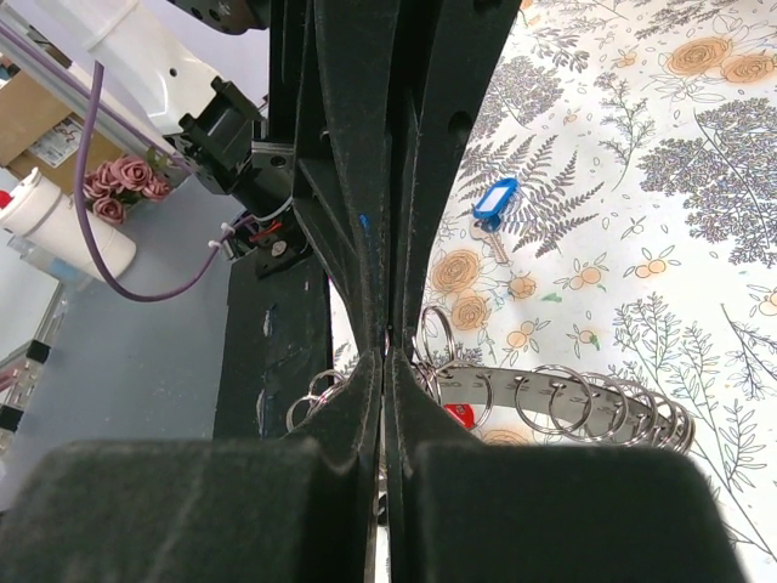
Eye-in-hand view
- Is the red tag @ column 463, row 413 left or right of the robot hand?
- right
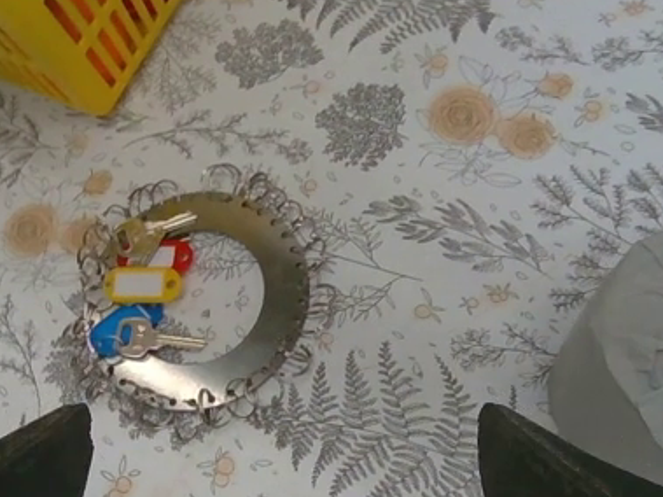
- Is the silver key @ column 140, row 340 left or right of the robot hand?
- left
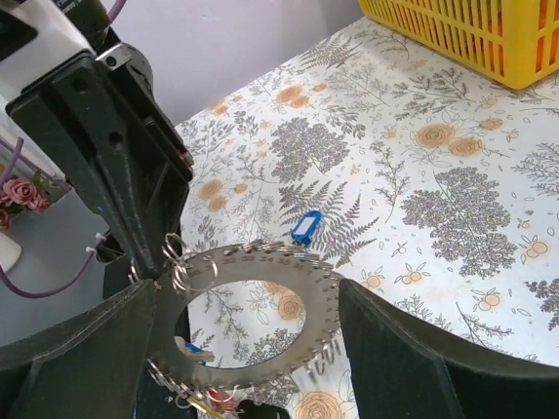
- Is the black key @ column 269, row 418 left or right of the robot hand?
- right
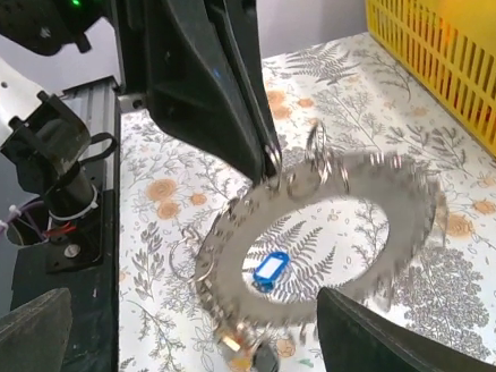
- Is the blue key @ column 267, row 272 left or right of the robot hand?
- right
